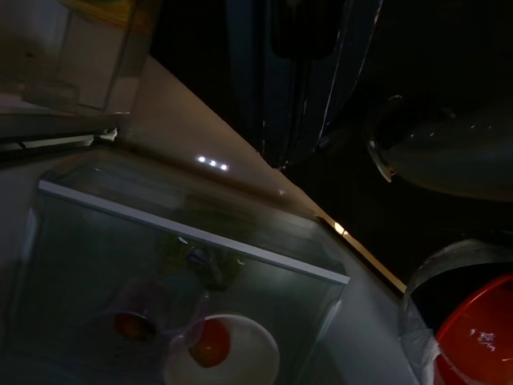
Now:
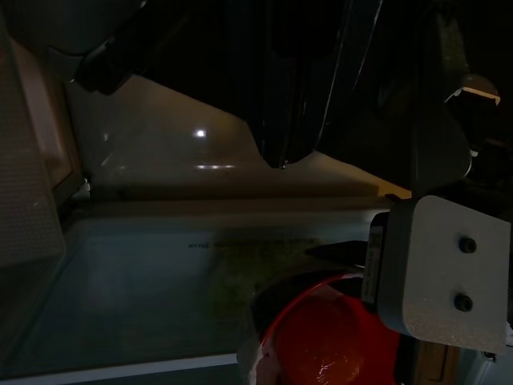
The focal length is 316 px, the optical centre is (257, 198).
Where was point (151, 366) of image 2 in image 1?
[130, 208]
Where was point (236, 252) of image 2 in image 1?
[195, 203]
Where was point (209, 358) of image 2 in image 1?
[163, 217]
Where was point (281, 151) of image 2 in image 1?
on the gripper
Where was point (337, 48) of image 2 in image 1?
on the gripper
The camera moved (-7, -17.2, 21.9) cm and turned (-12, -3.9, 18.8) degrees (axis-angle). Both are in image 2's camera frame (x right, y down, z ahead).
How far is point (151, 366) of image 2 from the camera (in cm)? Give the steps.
Same point in image 1: (130, 208)
Lens distortion: small
Without the rotation = (130, 208) rotated by (12, 3.9, -18.8) degrees = (153, 179)
Disparity in y = 179 - 366 = -187 px
Pixels from centre = 179 - 198 = -19 px
Depth = (focal length * move down - pixels from centre * move ahead) / disparity = (316 * (-17.2) - (-19) * 21.9) / (-187) = (-5435.2 - (-416.1)) / (-187) = -5019.1 / (-187) = 26.8 cm
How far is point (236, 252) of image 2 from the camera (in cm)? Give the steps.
Same point in image 1: (195, 203)
Lens distortion: small
Without the rotation = (195, 203) rotated by (12, 3.9, -18.8) degrees = (210, 154)
Disparity in y = 154 - 252 = -98 px
Pixels from centre = 154 - 198 = -44 px
Depth = (focal length * move down - pixels from centre * move ahead) / disparity = (316 * (-17.2) - (-44) * 21.9) / (-98) = (-5435.2 - (-963.6)) / (-98) = -4471.6 / (-98) = 45.6 cm
